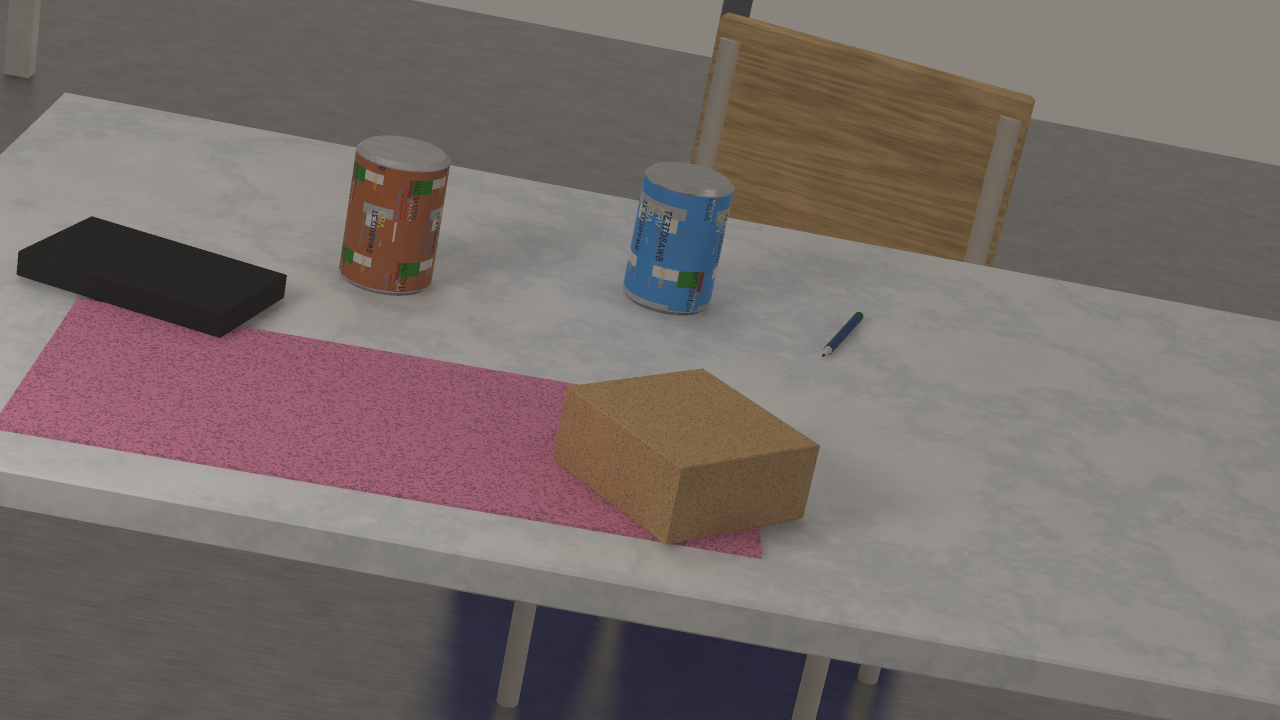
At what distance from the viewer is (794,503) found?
1.51 m

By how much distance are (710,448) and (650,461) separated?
0.04 m

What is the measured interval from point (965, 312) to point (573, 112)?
3506 millimetres

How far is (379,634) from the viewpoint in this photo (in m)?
2.99

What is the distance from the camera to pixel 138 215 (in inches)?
71.96

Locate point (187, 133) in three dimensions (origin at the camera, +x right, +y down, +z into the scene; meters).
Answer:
(-0.411, -0.206, 2.041)

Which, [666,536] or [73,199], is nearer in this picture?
[666,536]

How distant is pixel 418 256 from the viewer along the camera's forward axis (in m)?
1.76

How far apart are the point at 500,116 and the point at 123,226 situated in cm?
356.7

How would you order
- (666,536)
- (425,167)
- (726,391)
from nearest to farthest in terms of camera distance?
(666,536) → (726,391) → (425,167)

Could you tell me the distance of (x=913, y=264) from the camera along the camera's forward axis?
2079 mm

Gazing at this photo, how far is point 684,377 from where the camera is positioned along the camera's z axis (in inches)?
61.79

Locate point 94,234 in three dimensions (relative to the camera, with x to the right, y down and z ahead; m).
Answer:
(-0.415, -0.096, 1.711)

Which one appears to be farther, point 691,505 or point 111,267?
point 111,267

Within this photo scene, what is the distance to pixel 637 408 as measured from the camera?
1504 mm

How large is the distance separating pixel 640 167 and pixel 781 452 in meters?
3.66

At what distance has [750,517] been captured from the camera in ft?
4.89

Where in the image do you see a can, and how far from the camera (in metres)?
[677, 238], 1.814 metres
